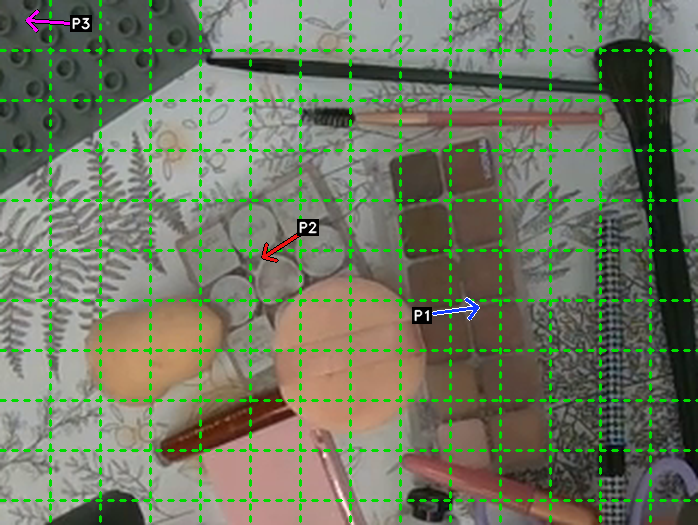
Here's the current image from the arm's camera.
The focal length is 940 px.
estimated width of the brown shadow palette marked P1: 4.2 cm
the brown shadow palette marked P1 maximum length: 12.6 cm
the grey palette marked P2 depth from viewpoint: 37.3 cm
